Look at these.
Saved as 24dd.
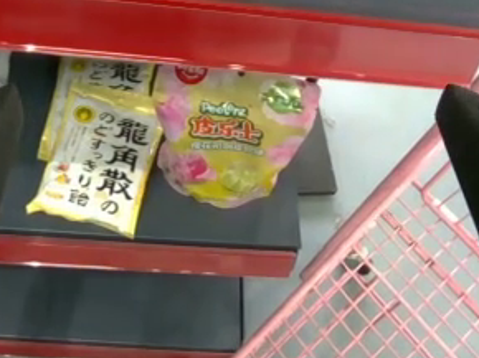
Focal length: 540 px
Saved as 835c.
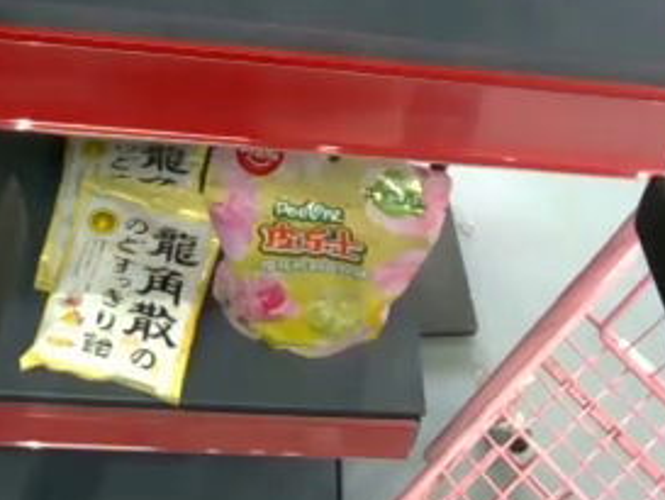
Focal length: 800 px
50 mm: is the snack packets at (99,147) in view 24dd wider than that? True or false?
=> true
